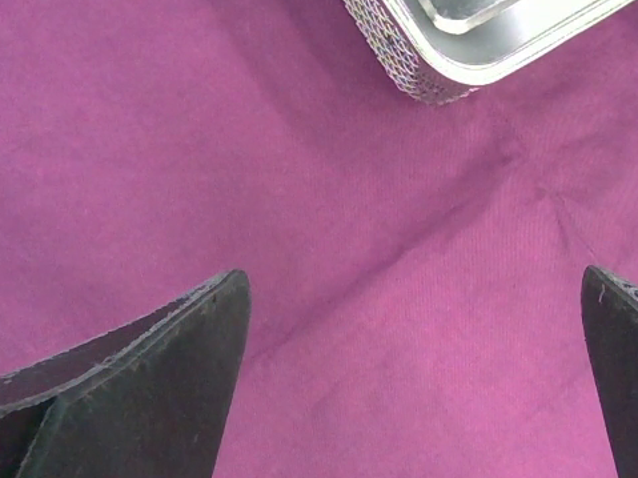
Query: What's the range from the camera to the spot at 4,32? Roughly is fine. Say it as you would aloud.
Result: Twenty-eight centimetres.
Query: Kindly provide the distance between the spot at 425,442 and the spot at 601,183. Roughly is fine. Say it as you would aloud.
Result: Seventeen centimetres.
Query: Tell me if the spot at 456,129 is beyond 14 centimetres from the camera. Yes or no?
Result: Yes.
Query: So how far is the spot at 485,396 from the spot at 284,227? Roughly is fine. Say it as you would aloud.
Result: Thirteen centimetres.
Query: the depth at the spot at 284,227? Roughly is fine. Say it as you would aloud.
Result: Twenty-nine centimetres.
